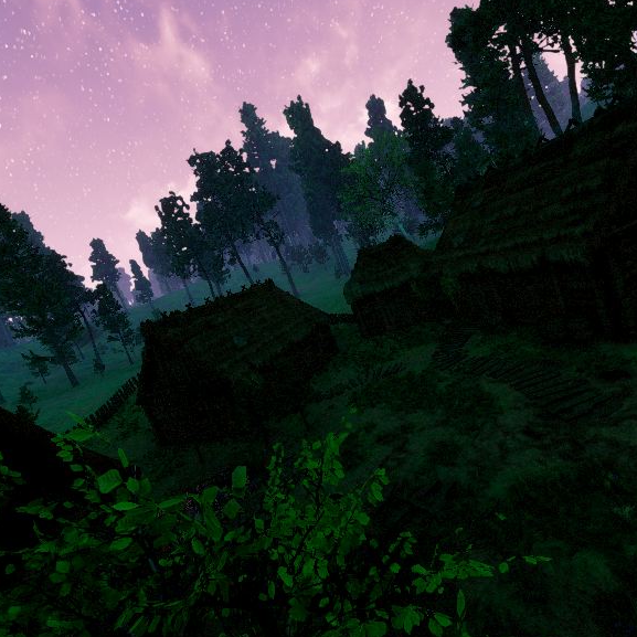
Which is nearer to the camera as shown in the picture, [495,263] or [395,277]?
[495,263]

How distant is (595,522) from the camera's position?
20.2 feet

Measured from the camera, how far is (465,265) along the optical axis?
19.1 metres

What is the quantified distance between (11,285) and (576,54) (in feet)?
261

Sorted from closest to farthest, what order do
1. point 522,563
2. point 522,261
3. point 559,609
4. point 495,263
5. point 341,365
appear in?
1. point 559,609
2. point 522,563
3. point 522,261
4. point 495,263
5. point 341,365

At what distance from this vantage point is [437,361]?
664 inches

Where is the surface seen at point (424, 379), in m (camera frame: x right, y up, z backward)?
(4.69, -2.64, -15.42)

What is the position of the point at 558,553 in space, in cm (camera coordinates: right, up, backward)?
(412, -402, -603)

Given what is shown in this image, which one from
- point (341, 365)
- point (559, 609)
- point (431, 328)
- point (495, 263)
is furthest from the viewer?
point (341, 365)

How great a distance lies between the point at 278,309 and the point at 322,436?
545 inches

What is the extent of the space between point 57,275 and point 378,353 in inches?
2790

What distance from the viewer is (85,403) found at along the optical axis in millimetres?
46028

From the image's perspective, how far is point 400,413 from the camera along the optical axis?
13820 millimetres

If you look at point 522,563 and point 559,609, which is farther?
point 522,563

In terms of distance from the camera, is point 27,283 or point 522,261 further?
point 27,283

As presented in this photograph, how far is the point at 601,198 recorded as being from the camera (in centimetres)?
1187

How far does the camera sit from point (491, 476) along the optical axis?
8501 mm

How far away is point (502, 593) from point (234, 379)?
16171mm

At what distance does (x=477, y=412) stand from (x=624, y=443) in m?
4.03

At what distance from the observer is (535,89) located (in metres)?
35.9

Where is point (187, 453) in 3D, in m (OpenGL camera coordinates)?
(-7.59, -7.81, -21.15)

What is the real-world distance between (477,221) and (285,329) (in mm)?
14242

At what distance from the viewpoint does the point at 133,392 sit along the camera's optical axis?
3563 cm
